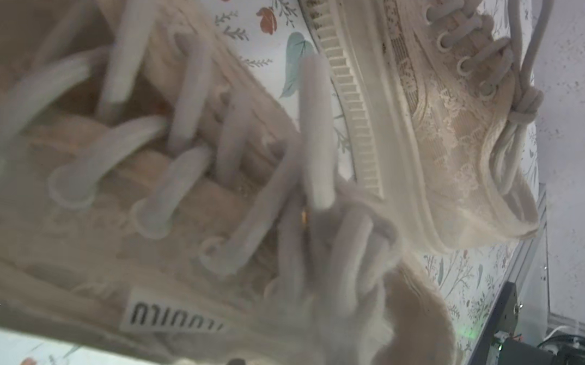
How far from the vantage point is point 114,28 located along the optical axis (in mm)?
80

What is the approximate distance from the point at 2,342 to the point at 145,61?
0.088 m

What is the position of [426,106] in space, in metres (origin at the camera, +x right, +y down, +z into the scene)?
(0.062, -0.033, 0.165)

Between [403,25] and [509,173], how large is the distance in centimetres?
8.7

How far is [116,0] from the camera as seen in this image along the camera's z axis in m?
0.080

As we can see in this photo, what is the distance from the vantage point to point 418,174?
0.615ft

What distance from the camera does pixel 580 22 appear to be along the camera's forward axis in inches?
18.51

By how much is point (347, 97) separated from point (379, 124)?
0.022 m

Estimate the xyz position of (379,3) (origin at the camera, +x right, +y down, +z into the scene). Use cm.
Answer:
(3.6, -7.0, 14.9)

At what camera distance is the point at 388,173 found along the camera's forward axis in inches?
7.98

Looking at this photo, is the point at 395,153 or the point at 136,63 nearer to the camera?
the point at 136,63

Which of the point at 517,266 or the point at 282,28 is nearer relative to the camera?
the point at 282,28

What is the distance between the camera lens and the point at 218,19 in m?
0.139

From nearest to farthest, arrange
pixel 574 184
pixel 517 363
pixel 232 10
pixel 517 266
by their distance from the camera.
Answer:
pixel 232 10 < pixel 517 363 < pixel 517 266 < pixel 574 184

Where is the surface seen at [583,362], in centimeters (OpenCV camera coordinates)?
(29.3, 16.9, 36.3)

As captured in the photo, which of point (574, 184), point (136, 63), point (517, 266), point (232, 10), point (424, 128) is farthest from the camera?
point (574, 184)

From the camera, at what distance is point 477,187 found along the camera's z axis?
7.06 inches

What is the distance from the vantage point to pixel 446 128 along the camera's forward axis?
168mm

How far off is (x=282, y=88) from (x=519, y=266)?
1.481 ft

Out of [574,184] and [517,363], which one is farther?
[574,184]

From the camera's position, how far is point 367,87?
0.578 ft

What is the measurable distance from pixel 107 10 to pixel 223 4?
69mm

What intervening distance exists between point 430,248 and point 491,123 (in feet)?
0.255
